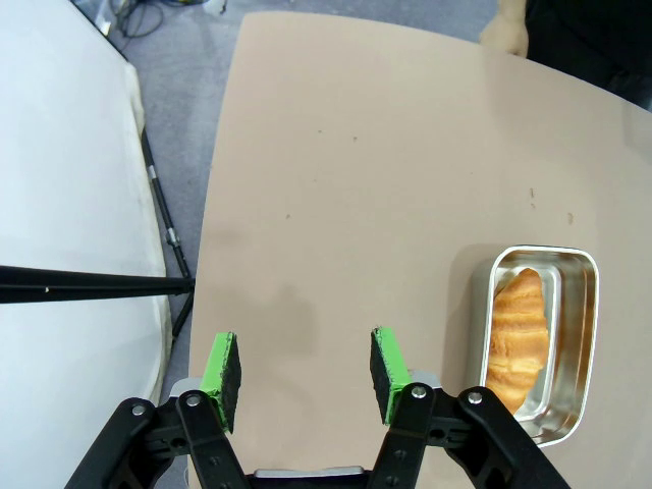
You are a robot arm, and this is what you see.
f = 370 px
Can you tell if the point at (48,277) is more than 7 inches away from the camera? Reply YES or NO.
YES
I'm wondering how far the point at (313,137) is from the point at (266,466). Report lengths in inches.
Around 12.4 inches
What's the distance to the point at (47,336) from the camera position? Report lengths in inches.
Around 22.4 inches
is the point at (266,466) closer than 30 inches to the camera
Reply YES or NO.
YES
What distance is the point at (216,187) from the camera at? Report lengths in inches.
Around 13.0 inches
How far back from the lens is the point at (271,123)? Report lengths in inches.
Around 13.1 inches
